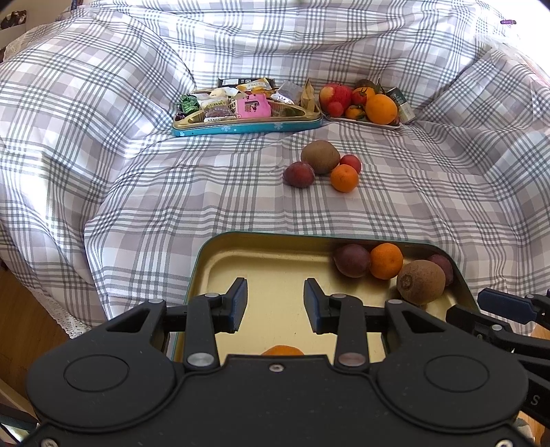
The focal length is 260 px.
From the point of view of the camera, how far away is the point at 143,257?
0.910 feet

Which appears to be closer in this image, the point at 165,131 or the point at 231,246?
the point at 231,246

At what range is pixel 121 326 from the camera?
0.073 meters

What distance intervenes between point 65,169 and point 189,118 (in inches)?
10.12

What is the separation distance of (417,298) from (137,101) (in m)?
0.555

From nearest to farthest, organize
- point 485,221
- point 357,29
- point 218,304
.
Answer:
point 218,304 → point 485,221 → point 357,29

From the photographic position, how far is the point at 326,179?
1.238ft

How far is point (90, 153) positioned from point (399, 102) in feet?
2.236

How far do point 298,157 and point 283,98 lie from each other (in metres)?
0.166

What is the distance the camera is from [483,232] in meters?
0.309

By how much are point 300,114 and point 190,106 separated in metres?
0.230

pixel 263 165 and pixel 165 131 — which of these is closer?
pixel 263 165

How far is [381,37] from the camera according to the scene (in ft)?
1.503

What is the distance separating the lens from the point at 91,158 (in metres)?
0.335

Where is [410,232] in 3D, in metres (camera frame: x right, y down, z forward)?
(0.175, 0.011, 0.306)

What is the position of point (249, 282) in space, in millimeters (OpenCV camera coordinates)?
(-31, 62, 270)

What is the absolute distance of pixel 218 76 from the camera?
0.570 metres

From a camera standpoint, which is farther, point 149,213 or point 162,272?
point 149,213

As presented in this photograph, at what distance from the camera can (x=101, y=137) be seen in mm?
348

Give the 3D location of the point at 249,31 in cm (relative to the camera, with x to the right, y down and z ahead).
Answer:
(-6.4, -44.1, 46.1)

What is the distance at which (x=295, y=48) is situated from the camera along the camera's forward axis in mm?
479

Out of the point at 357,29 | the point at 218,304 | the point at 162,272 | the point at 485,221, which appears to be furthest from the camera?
the point at 357,29

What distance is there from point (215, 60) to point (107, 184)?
0.405 m
